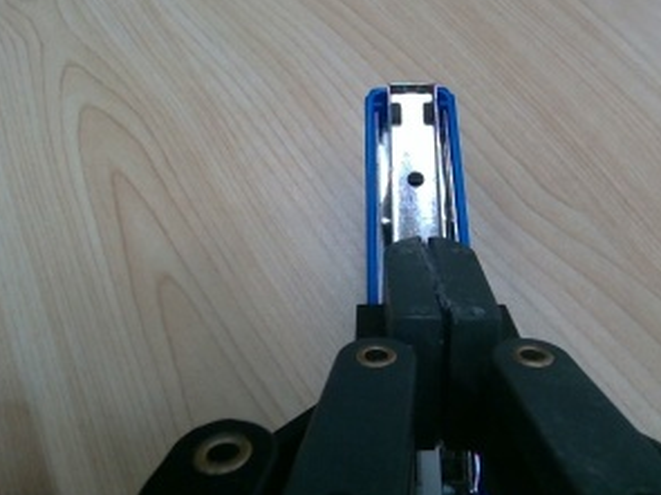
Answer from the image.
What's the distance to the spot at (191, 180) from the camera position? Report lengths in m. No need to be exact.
around 0.18 metres

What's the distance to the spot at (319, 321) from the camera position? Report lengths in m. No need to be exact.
around 0.15 metres

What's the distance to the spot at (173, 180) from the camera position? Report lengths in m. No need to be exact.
around 0.18 metres

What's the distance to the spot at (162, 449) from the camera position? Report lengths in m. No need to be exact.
around 0.14 metres

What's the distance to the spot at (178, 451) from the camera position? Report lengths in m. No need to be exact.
around 0.06 metres

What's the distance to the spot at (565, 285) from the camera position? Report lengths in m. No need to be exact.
around 0.15 metres

